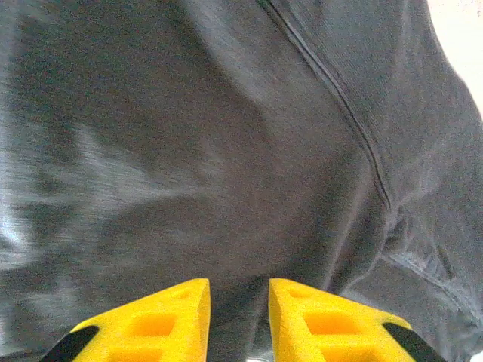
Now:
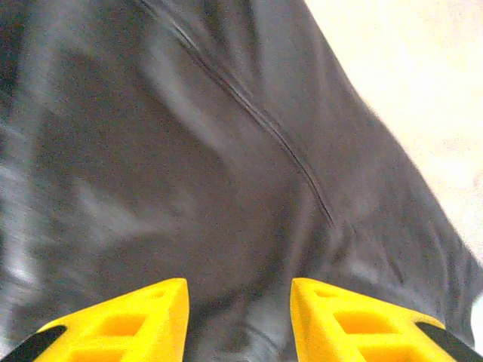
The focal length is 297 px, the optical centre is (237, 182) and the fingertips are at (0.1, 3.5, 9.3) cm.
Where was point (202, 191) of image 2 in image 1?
[234, 154]
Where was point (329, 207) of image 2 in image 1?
[387, 185]
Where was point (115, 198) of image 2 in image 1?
[125, 155]
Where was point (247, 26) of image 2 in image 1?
out of view
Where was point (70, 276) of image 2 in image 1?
[70, 242]
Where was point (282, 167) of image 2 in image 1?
[337, 132]
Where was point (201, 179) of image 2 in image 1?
[235, 139]
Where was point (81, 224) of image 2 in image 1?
[80, 182]
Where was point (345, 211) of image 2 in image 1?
[402, 192]
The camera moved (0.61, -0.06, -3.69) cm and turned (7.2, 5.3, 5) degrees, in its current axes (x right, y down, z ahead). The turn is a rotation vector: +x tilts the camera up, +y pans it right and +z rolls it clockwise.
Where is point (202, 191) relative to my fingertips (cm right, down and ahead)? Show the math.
Same point in image 1: (234, 154)
Lens distortion: small
With the camera's turn undone = (234, 154) rotated by (-7.2, -5.3, -5) degrees = (206, 193)
Shift in x = 206 − 202 = 4 px, too small to triangulate
Depth ≈ 18.1 cm
Right of the camera = (x − centre x) × depth / focal length = (202 − 237) × 18.1 / 297 = -2.1 cm
Down from the camera = (y − centre y) × depth / focal length = (191 − 182) × 18.1 / 297 = 0.5 cm
From the fingertips = (right, down, depth) − fingertips = (-2.1, 0.5, 18.1) − (0.1, 3.5, 9.3) = (-2.2, -3.0, 8.8) cm
Between the fingers? no
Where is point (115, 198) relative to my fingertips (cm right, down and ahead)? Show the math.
Same point in image 1: (125, 155)
Lens distortion: small
With the camera's turn undone = (125, 155) rotated by (-7.2, -5.3, -5) degrees = (92, 204)
Shift in x = 92 − 115 = -23 px
Pixels from centre = 92 − 237 = -145 px
Depth = (focal length × move right − pixels from centre × move ahead) / shift = (297 × 0.61 − (-145) × (-3.69)) / (-23) = (181.17 − 535.05) / (-23) = -353.88 / (-23) = 15.4 cm
Right of the camera = (x − centre x) × depth / focal length = (115 − 237) × 15.4 / 297 = -6.3 cm
Down from the camera = (y − centre y) × depth / focal length = (198 − 182) × 15.4 / 297 = 0.8 cm
From the fingertips = (right, down, depth) − fingertips = (-6.3, 0.8, 15.4) − (0.1, 3.5, 9.3) = (-6.4, -2.7, 6.1) cm
Between the fingers? no
